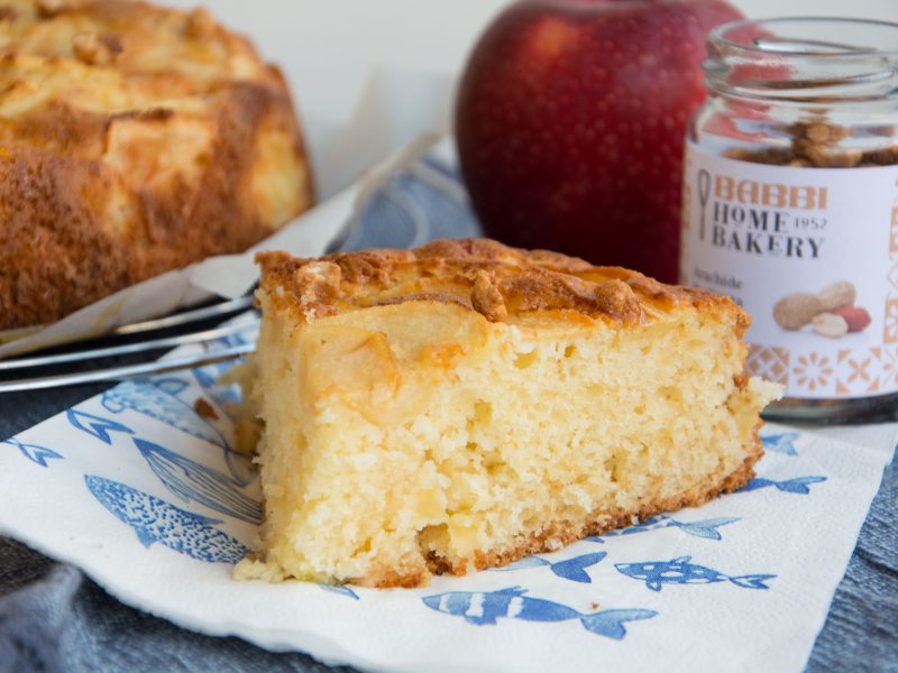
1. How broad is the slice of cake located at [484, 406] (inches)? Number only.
2.7
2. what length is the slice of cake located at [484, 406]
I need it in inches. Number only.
4.3
